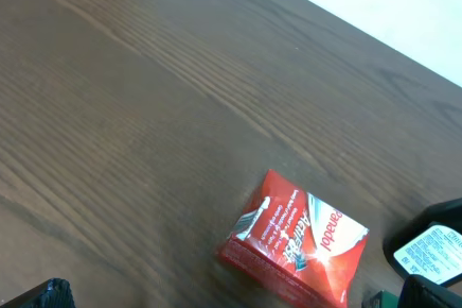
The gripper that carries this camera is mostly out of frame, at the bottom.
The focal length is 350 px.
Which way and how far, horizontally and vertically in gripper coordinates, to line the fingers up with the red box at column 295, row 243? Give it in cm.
4.4 centimeters right, 6.4 centimeters down
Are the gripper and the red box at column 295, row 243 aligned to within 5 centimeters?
no
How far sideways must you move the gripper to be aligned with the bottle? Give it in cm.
15.1 centimeters right
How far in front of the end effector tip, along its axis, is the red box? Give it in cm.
10.7 centimeters
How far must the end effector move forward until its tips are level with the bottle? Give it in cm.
11.5 centimeters
